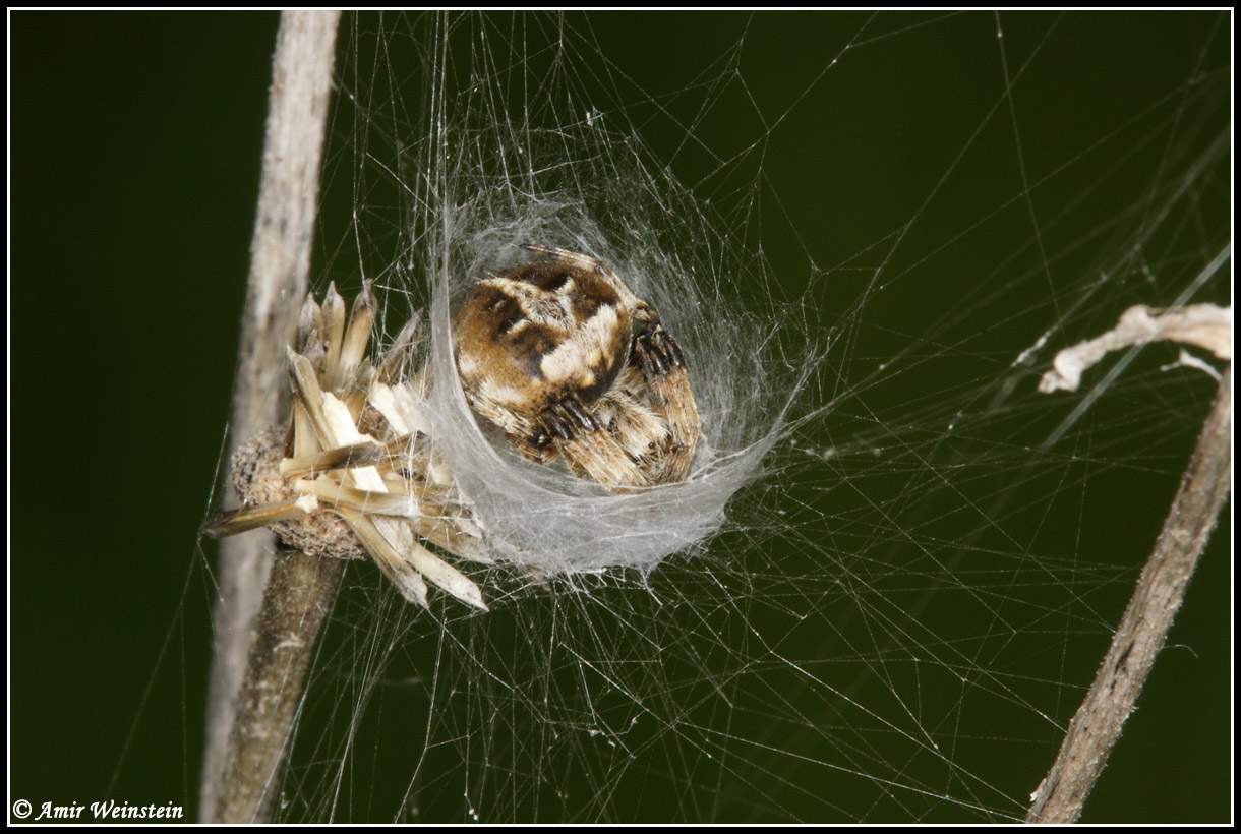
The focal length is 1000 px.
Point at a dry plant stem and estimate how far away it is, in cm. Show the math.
Position in the image: (269, 334)
Edge pixels: (207, 818), (311, 11)
Size in the image = sqrt((311 - 207)**2 + (818 - 11)**2) = 814 px
True size ~ 2.6 cm
Distance = focal length * true size / size in the image = 1000 * 2.6 / 814 = 3.2 cm
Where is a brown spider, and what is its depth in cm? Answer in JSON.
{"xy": [577, 371], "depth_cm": 2.9}
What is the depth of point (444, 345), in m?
0.030
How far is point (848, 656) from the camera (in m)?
0.044
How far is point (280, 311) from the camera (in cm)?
3.3
